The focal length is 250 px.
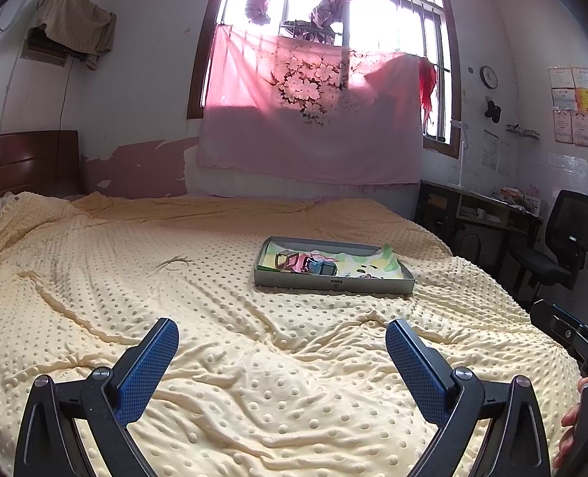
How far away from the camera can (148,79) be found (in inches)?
44.41

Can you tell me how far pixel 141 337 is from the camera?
274 millimetres

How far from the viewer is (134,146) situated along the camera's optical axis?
1.265 metres

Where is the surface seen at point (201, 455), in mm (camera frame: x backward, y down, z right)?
(-142, 188, -79)

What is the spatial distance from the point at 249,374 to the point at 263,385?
23 millimetres

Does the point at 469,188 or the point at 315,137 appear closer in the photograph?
the point at 315,137

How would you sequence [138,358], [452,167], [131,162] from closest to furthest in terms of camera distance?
[138,358]
[131,162]
[452,167]

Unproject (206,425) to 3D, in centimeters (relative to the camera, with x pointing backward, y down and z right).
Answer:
(-17.6, 17.8, -8.2)

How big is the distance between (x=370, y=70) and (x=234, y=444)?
1.713 metres

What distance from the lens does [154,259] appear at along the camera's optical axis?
1.772 feet

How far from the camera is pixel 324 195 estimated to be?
1434 mm

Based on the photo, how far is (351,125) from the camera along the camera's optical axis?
131.5cm

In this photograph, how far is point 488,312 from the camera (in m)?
0.420

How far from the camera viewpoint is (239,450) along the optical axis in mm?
160

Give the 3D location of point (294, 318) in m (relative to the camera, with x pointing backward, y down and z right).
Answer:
(-0.386, 0.129, 0.002)

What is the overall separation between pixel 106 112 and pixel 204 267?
5.017 feet

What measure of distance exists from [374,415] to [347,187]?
1.344 metres

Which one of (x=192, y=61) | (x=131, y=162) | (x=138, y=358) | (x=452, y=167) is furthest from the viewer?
(x=452, y=167)

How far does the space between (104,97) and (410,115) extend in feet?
6.618

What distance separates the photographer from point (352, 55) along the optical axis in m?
1.197

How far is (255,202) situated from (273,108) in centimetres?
55.8

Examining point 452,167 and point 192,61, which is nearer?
point 192,61

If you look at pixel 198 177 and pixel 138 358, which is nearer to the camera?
pixel 138 358
